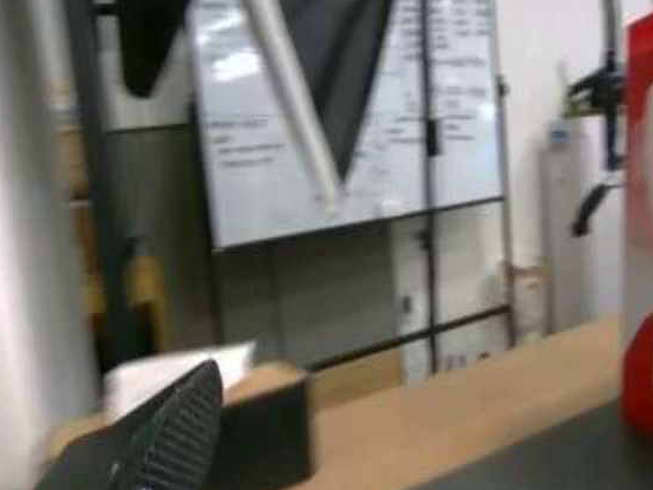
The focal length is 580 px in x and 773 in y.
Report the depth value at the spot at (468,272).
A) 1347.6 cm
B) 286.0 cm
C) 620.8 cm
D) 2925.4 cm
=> B)
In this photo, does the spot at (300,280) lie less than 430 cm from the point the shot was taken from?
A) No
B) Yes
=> B)
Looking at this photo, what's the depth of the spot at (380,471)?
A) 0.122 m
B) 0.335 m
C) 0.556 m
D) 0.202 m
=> C)
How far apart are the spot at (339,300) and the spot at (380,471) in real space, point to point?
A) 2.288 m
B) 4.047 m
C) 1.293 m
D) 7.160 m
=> A)
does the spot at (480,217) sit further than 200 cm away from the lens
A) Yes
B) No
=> A)
